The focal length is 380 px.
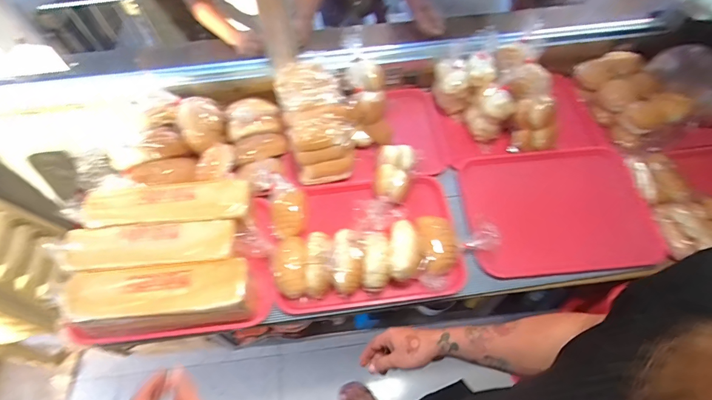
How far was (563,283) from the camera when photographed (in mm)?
818

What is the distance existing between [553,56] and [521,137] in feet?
1.15

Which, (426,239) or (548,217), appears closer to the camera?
(426,239)

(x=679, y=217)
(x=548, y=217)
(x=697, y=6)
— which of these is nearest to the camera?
(x=697, y=6)

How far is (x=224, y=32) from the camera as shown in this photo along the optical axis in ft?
3.85

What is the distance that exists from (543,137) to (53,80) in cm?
129.7

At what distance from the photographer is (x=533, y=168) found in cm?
95.4

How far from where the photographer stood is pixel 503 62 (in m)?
0.95

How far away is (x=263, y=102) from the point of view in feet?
3.40

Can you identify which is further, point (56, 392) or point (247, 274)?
point (56, 392)

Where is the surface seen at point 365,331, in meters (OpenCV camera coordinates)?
(0.035, 0.491, 1.419)

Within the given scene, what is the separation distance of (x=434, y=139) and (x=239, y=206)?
0.53 meters

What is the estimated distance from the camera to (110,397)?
1399 millimetres

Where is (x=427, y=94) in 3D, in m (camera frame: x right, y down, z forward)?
(0.200, -0.292, 1.055)

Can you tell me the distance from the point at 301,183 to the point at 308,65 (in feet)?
1.01

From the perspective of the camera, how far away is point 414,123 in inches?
40.04

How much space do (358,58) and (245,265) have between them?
608 millimetres

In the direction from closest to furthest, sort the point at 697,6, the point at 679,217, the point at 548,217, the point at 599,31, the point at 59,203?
1. the point at 697,6
2. the point at 679,217
3. the point at 599,31
4. the point at 548,217
5. the point at 59,203

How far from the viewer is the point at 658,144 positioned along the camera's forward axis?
0.92 m

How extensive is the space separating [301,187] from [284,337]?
76.0 centimetres

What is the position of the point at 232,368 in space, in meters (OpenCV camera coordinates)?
(-0.459, 0.628, 1.411)

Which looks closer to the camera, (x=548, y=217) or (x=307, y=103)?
(x=307, y=103)

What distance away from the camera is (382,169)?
89.5 centimetres
